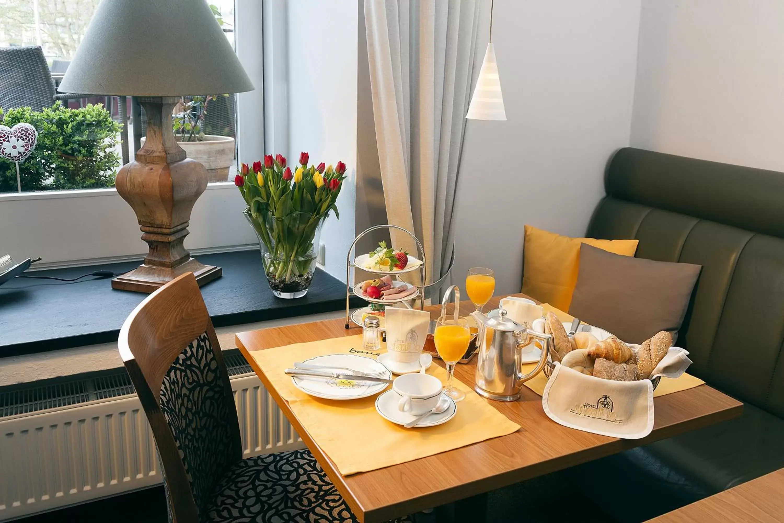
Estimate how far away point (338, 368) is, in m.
1.43
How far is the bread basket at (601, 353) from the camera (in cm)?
157.2
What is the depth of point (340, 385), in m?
1.39
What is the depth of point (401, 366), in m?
1.48
